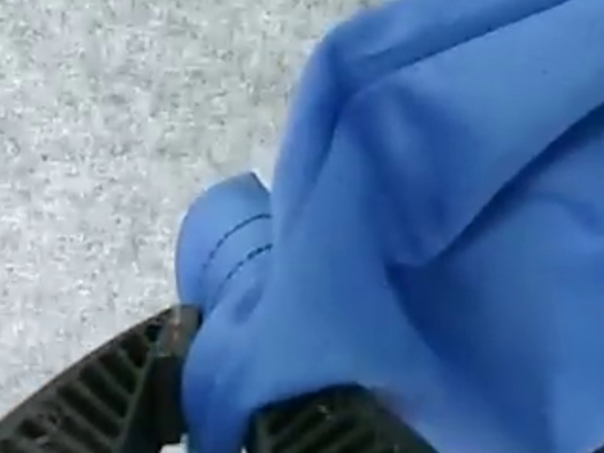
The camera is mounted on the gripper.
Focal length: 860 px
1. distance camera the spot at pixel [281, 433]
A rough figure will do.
0.11m.
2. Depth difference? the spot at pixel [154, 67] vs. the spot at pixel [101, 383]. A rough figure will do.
0.09m.
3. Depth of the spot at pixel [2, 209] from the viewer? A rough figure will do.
0.23m.
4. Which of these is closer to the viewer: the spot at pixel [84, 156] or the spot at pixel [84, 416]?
The spot at pixel [84, 416].
